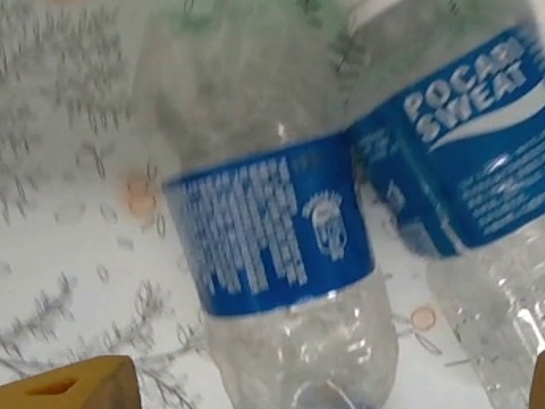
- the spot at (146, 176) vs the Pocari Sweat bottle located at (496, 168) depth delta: 2.5 inches
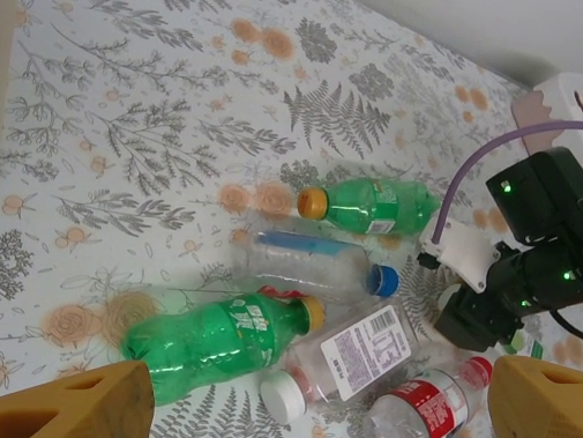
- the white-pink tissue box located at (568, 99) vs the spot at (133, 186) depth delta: 11.1 inches
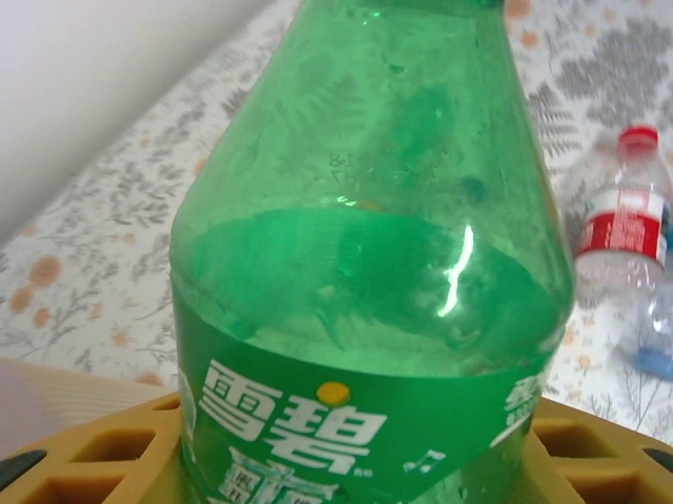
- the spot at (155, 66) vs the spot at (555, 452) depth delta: 19.1 inches
